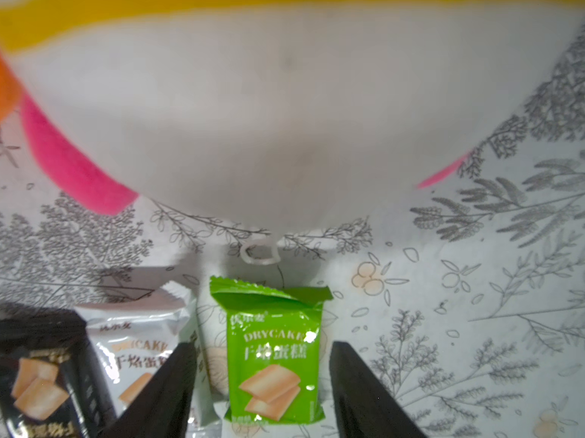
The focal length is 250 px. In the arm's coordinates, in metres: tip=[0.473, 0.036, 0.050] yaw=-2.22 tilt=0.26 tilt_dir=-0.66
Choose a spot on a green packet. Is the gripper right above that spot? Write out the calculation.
Green packet: pixel (273, 353)
Where the gripper would land: (264, 326)
Offset right in the image ≈ 0.004 m
Offset up in the image ≈ -0.013 m
Image right, in the arm's axes = (cos(yaw), sin(yaw)) = (cos(-2.22), sin(-2.22)) = (-0.605, -0.797)
Image up, in the arm's axes = (-sin(yaw), cos(yaw)) = (0.797, -0.605)
Move = offset right · image right + offset up · image up = 0.004 · (-0.605, -0.797) + (-0.013) · (0.797, -0.605) = (-0.013, 0.005) m
New position = tip + move = (0.473, 0.036) + (-0.013, 0.005) = (0.460, 0.041) m
Distance to move = √((-0.013)² + 0.005²) = 0.014 m
Lined up (within 0.02 m)? 0.014 < 0.02, so yes
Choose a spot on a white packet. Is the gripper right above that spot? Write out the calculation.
White packet: pixel (139, 338)
Where the gripper would land: (264, 326)
Offset right in the image ≈ -0.057 m
Offset up in the image ≈ -0.007 m
Image right, in the arm's axes = (cos(yaw), sin(yaw)) = (cos(-2.22), sin(-2.22)) = (-0.605, -0.797)
Image up, in the arm's axes = (-sin(yaw), cos(yaw)) = (0.797, -0.605)
Move = offset right · image right + offset up · image up = -0.057 · (-0.605, -0.797) + (-0.007) · (0.797, -0.605) = (0.029, 0.050) m
New position = tip + move = (0.473, 0.036) + (0.029, 0.050) = (0.502, 0.086) m
Distance to move = √(0.029² + 0.050²) = 0.058 m
Lined up (within 0.02 m)? 0.058 ≥ 0.02, so no
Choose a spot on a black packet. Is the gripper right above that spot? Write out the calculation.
Black packet: pixel (33, 377)
Where the gripper would land: (264, 326)
Offset right in the image ≈ -0.111 m
Offset up in the image ≈ -0.029 m
Image right, in the arm's axes = (cos(yaw), sin(yaw)) = (cos(-2.22), sin(-2.22)) = (-0.605, -0.797)
Image up, in the arm's axes = (-sin(yaw), cos(yaw)) = (0.797, -0.605)
Move = offset right · image right + offset up · image up = -0.111 · (-0.605, -0.797) + (-0.029) · (0.797, -0.605) = (0.044, 0.106) m
New position = tip + move = (0.473, 0.036) + (0.044, 0.106) = (0.517, 0.142) m
Distance to move = √(0.044² + 0.106²) = 0.115 m
Lined up (within 0.02 m)? 0.115 ≥ 0.02, so no
